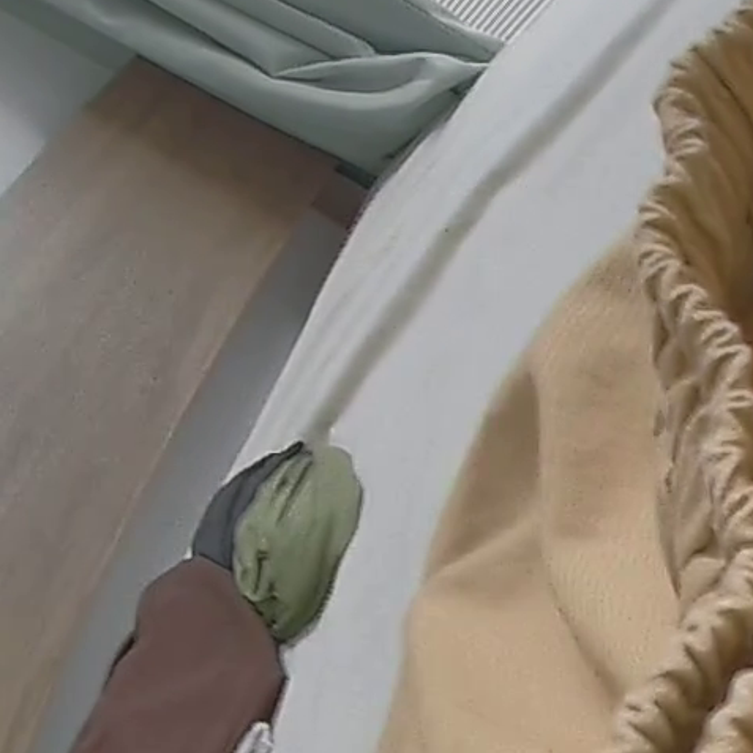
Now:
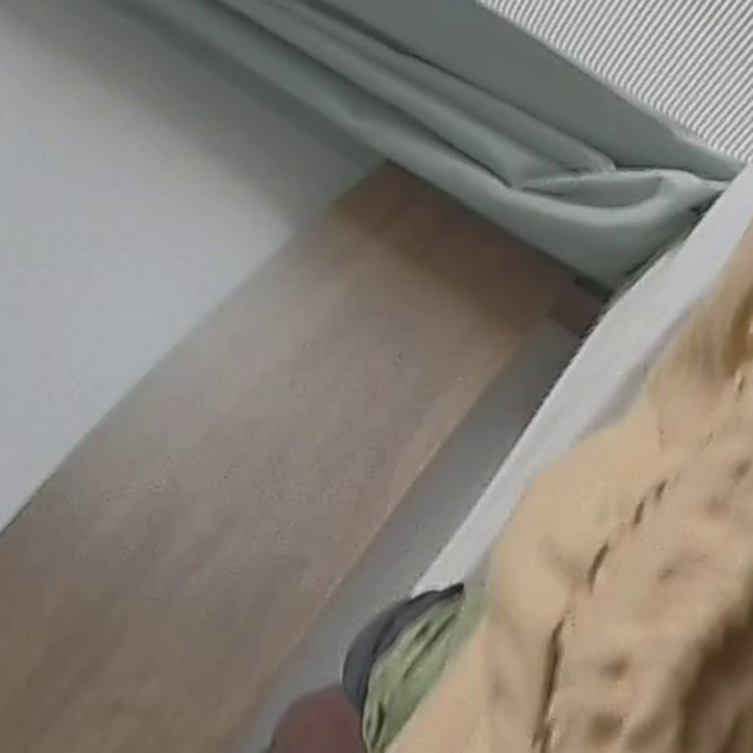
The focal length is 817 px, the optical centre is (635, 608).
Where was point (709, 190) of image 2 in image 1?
[468, 71]
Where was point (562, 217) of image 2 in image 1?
[322, 103]
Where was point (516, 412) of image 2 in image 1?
[292, 304]
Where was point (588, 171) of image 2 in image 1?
[346, 56]
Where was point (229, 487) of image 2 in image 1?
[17, 406]
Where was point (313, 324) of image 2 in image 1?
[79, 232]
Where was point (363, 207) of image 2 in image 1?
[116, 107]
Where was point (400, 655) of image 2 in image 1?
[264, 506]
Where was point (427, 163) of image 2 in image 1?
[181, 58]
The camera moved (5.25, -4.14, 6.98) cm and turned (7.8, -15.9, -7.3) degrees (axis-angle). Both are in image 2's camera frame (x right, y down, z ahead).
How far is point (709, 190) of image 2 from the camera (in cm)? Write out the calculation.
Same point in image 1: (468, 71)
Lens distortion: too large to triangulate
Depth by eye ≈ 109.8 cm
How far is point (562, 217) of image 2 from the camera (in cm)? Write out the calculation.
Same point in image 1: (322, 103)
Lens distortion: too large to triangulate
Depth by eye ≈ 115.0 cm
